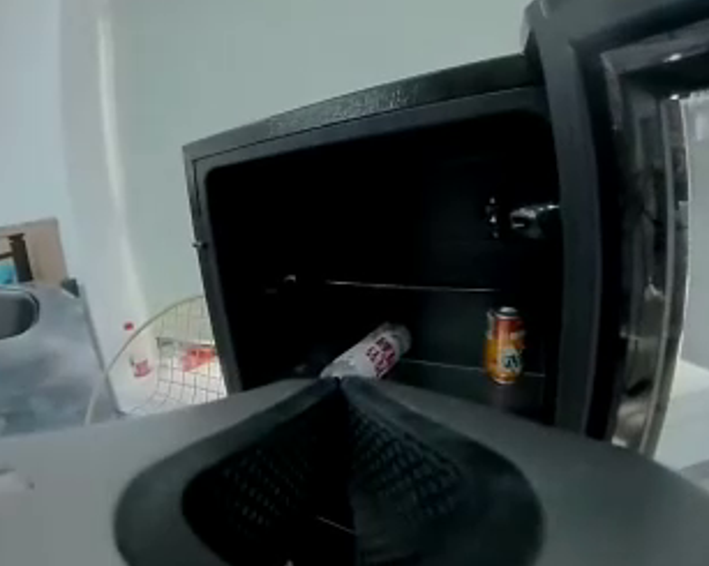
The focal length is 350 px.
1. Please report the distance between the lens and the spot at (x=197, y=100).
It's 92.1 cm away.
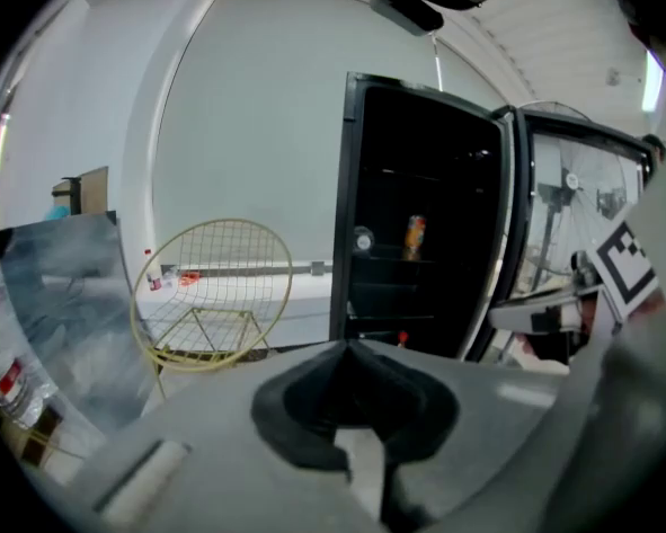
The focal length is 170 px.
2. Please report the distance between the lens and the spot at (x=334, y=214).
It's 89.6 cm away.
